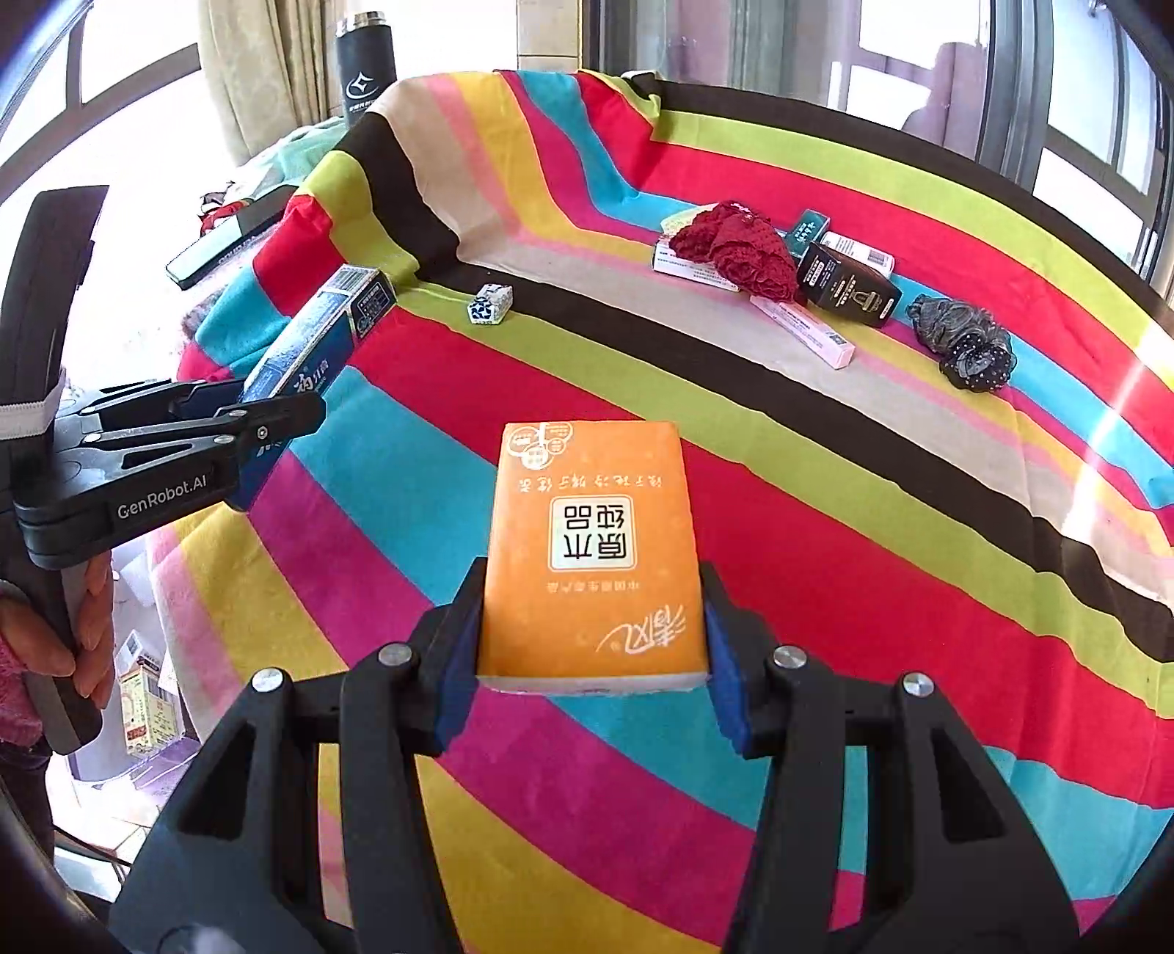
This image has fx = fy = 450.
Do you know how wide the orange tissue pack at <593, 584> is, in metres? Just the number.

0.050

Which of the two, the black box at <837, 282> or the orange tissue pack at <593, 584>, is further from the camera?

black box

